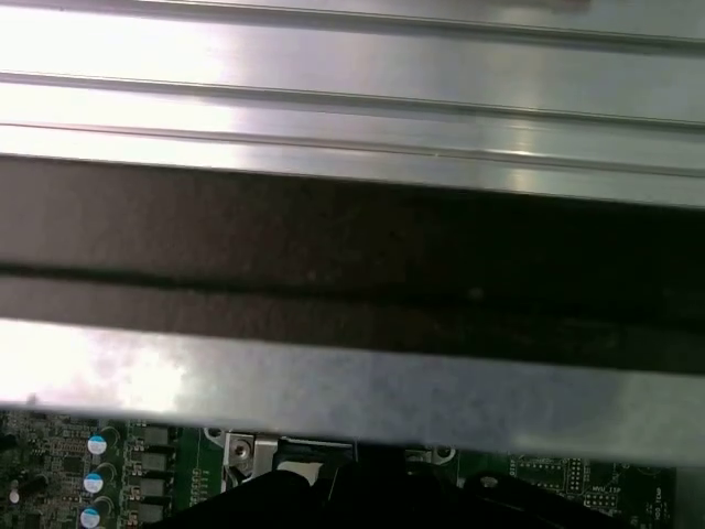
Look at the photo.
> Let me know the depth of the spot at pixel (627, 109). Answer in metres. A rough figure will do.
0.20 metres
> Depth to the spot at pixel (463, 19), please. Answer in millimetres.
203 millimetres
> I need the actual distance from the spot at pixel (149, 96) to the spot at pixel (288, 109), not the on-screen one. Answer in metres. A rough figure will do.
0.07 metres
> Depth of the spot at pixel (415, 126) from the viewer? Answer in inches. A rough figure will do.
8 inches
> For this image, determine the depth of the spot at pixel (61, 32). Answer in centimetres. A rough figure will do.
21 centimetres
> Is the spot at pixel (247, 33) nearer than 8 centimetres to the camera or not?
no
